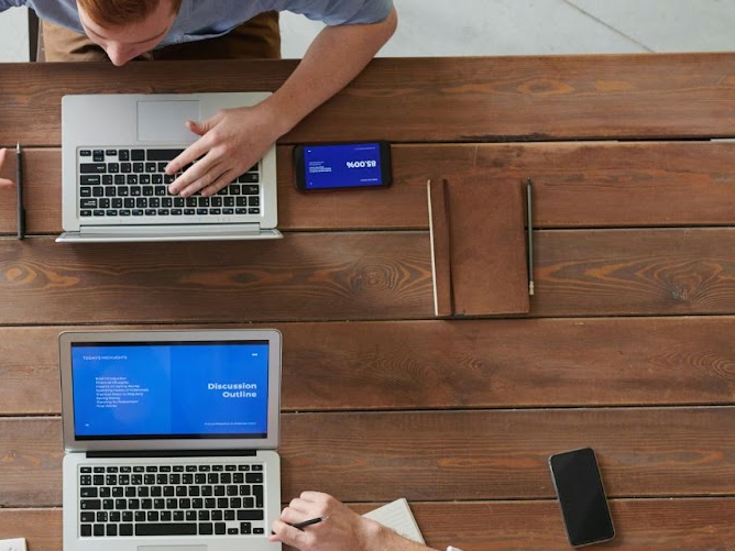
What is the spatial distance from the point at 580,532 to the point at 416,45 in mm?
1493

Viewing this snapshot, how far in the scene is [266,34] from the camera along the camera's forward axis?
2.27 m

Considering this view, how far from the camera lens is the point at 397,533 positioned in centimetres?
180

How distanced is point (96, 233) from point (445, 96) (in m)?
0.67

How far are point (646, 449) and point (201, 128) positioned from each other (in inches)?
37.3

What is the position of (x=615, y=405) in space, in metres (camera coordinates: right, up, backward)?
(0.42, -0.23, -1.93)

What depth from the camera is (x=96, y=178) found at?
6.01ft

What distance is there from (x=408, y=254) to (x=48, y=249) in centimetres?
63

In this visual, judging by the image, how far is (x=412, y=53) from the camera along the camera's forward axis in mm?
2932

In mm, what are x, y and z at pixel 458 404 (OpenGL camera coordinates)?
(154, -226, -1893)

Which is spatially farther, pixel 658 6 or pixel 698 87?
pixel 658 6

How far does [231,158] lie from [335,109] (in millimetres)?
222

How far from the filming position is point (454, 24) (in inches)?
116

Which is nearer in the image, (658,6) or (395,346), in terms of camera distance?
(395,346)

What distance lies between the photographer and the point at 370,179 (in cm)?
193

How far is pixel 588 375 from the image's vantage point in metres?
1.94

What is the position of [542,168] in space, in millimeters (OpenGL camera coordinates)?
(301, 183, -1993)

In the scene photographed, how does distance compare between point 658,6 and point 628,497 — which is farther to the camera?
point 658,6

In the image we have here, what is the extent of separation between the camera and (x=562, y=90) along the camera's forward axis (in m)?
2.02

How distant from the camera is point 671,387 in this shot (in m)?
1.95

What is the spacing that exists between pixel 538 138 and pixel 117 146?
746mm
